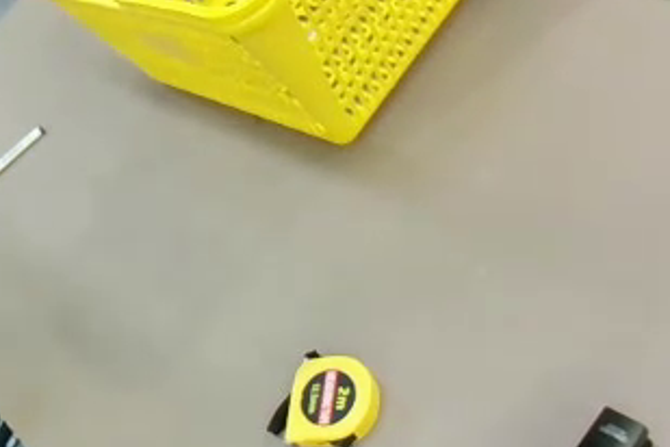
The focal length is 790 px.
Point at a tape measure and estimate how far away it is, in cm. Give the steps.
Location: (328, 406)
Opposite edges: (294, 386), (372, 428)
Apparent span = √((372 − 294)² + (428 − 386)²) = 89 px
Real span ≈ 6.0 cm
Distance from the camera = focal length × real span ÷ apparent span = 790 × 6.0 ÷ 89 = 53.3 cm
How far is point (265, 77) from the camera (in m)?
0.548
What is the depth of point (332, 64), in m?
0.542
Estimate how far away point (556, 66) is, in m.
0.548
